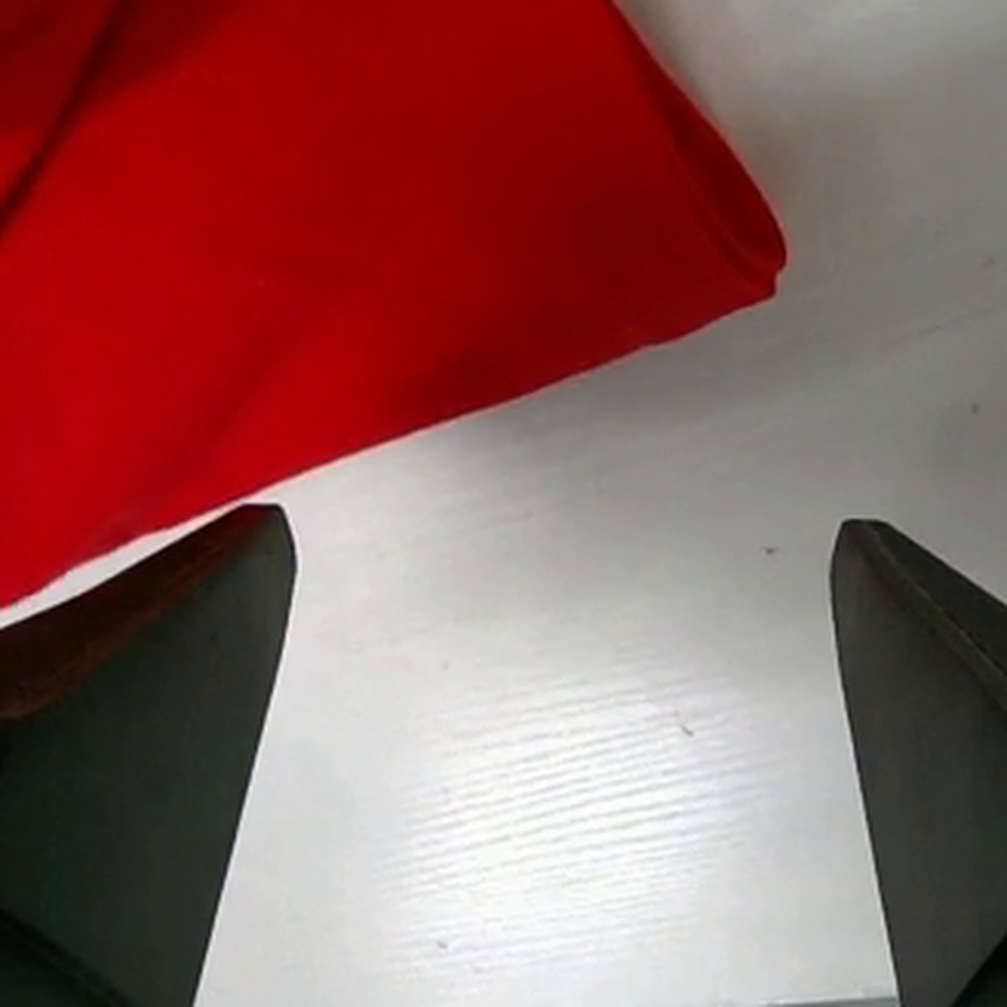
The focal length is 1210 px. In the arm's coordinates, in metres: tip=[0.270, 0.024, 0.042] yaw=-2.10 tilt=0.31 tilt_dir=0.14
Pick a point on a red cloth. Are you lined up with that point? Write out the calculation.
Red cloth: pixel (148, 121)
Where the gripper would land: (610, 402)
Gap right in the picture ≈ -0.061 m
Gap up in the picture ≈ 0.039 m
Picture right, in the arm's axes = (cos(yaw), sin(yaw)) = (cos(-2.10), sin(-2.10)) = (-0.505, -0.863)
Picture up, in the arm's axes = (-sin(yaw), cos(yaw)) = (0.863, -0.505)
Move = gap right × picture right + gap up × picture up = -0.061 × (-0.505, -0.863) + 0.039 × (0.863, -0.505) = (0.064, 0.033) m
Goal = tip + move = (0.270, 0.024) + (0.064, 0.033) = (0.334, 0.057) m
Length of the move = √(0.064² + 0.033²) = 0.072 m
Lined up (within 0.02 m)? 0.072 ≥ 0.02, so no
